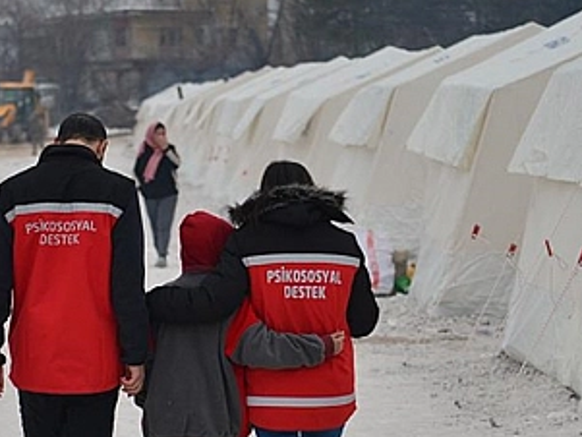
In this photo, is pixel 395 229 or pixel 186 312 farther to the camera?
pixel 395 229

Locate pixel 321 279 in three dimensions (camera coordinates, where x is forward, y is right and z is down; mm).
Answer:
(6280, 107, 211)

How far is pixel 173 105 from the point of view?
52835 millimetres

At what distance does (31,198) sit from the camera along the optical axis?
6272 mm

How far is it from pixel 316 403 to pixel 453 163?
9452 millimetres

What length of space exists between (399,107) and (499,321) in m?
4.19

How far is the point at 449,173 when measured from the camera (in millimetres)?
16413

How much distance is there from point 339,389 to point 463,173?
9746mm

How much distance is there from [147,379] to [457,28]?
4431 centimetres

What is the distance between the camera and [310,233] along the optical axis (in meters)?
6.30

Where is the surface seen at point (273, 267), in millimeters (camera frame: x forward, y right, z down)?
(6265, -60, 170)

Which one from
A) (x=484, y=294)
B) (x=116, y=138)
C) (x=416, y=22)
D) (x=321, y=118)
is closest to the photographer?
(x=484, y=294)

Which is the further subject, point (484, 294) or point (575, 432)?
point (484, 294)

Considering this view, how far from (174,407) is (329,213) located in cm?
86

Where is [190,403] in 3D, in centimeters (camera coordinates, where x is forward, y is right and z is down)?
(617, -34, 63)

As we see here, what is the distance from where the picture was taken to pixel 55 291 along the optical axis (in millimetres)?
6223

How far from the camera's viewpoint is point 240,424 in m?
6.23

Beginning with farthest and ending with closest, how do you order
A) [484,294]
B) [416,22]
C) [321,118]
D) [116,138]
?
1. [116,138]
2. [416,22]
3. [321,118]
4. [484,294]

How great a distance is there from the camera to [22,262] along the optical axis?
6.29m

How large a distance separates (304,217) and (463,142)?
932 centimetres

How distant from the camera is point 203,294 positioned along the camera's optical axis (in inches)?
244

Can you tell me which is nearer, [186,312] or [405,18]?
[186,312]

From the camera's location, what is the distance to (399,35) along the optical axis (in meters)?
53.0
